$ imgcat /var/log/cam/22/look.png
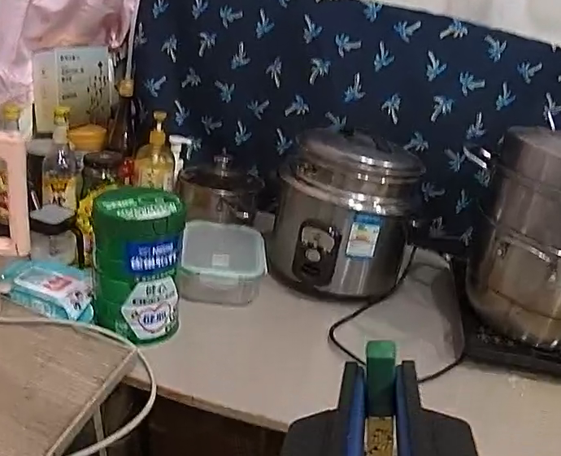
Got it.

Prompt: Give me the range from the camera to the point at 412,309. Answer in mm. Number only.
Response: 865

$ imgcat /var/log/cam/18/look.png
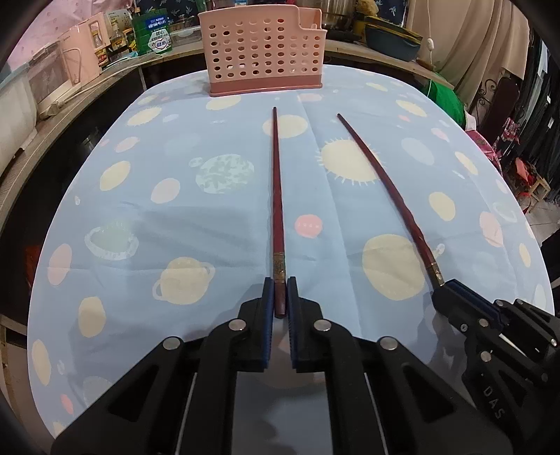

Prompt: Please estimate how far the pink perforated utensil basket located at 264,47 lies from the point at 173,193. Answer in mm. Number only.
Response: 244

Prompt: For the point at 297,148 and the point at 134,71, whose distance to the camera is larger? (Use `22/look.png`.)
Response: point at 134,71

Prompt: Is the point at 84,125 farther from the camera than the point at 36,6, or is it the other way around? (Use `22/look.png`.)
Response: point at 84,125

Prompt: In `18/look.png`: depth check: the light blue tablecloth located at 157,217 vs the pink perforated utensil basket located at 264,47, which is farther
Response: pink perforated utensil basket

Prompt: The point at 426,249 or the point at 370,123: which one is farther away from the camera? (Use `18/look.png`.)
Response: point at 370,123

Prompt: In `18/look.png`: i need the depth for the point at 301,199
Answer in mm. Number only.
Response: 163

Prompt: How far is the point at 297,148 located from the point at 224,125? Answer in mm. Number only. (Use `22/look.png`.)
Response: 346

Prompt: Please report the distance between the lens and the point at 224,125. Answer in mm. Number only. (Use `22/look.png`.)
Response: 1130

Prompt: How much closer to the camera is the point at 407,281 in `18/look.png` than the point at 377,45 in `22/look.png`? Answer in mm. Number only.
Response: 827

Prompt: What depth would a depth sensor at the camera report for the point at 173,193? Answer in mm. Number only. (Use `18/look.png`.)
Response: 168

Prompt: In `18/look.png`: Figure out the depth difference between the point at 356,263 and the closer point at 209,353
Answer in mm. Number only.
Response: 75

